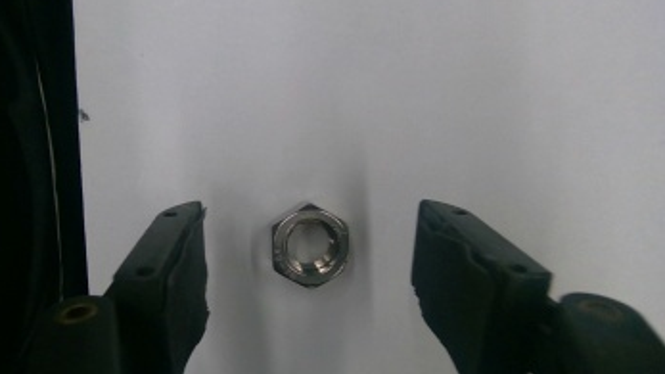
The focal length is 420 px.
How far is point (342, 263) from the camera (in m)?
0.12
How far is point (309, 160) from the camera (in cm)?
12.3
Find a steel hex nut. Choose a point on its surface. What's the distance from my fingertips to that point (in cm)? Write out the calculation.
Where the fingertips would meet: pixel (306, 229), depth ≈ 11.2 cm
Steel hex nut: pixel (311, 273), depth ≈ 11.8 cm
Ahead = object depth − fingertip depth = 11.8 − 11.2 = 0.6 cm
Right of the fingertips ≈ 0.2 cm
Down from the fingertips ≈ 1.3 cm
Straight-line distance = √(ahead² + right² + down²) = √(0.6² + 0.2² + 1.3²) = 1.4 cm
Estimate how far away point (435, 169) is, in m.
0.12
